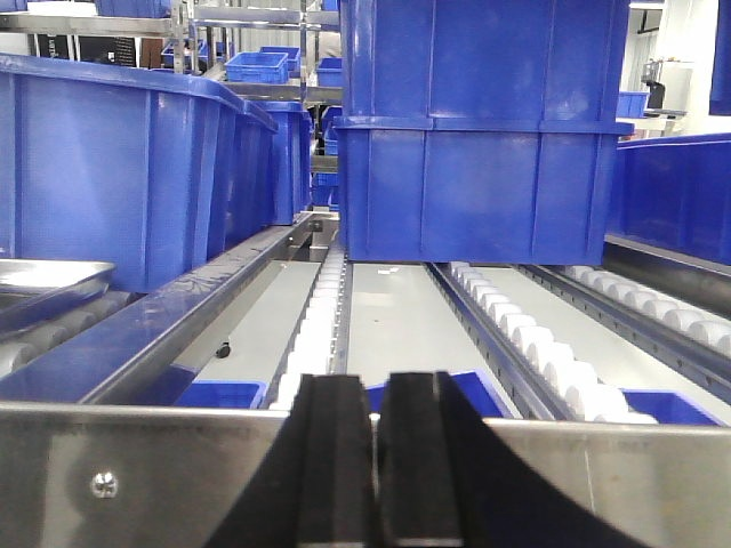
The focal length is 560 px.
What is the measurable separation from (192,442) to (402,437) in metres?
0.12

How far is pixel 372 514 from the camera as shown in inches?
2.94

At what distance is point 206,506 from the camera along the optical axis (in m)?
0.18

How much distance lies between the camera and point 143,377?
261 mm

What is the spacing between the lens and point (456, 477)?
0.256 feet

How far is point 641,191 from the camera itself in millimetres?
869

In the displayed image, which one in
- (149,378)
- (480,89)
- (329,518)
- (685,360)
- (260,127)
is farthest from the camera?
(260,127)

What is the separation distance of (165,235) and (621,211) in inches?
29.43

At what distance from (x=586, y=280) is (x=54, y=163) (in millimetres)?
551

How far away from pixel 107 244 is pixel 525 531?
1.424ft

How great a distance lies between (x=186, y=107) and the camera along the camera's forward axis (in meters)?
0.43

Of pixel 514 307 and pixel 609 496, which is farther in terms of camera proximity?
pixel 514 307

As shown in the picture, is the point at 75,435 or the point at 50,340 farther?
the point at 50,340

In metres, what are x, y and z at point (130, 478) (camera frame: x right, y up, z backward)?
(-0.075, -0.072, -0.183)

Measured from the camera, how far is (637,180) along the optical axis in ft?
2.89

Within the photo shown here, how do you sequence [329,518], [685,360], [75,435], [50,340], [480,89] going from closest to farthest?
[329,518] → [75,435] → [50,340] → [685,360] → [480,89]

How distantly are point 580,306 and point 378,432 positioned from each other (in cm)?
56.4

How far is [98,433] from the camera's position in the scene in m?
0.18

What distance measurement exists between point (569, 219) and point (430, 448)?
0.66 meters

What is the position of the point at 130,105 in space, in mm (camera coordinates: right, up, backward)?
(-172, 111, -419)

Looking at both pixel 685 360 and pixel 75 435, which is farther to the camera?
pixel 685 360

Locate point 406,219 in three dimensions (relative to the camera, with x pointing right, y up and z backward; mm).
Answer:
(51, 44, -698)

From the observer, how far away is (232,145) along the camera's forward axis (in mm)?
607
